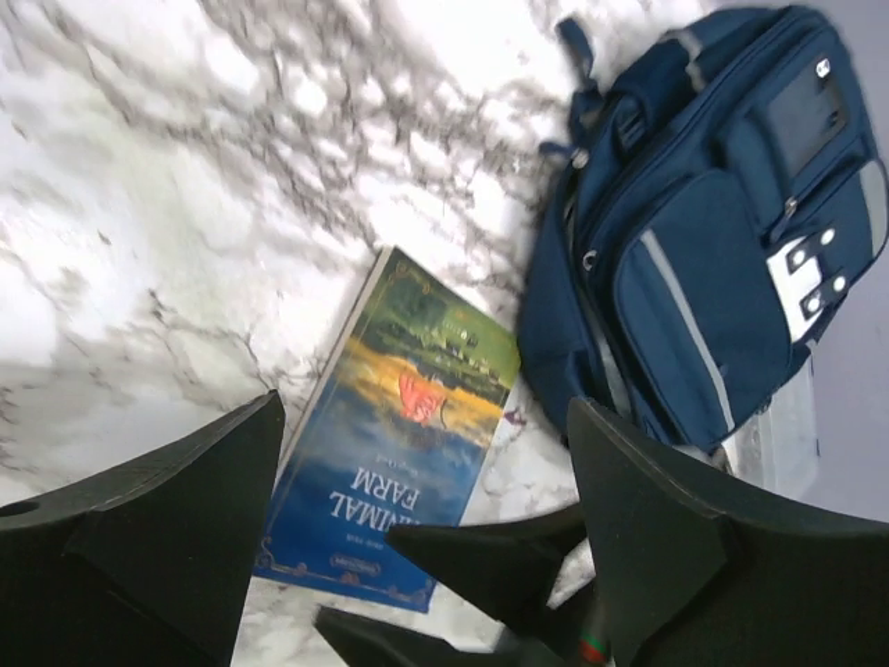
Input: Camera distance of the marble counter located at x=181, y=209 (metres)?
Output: 0.281
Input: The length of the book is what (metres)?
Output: 0.207
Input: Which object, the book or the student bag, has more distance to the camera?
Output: student bag
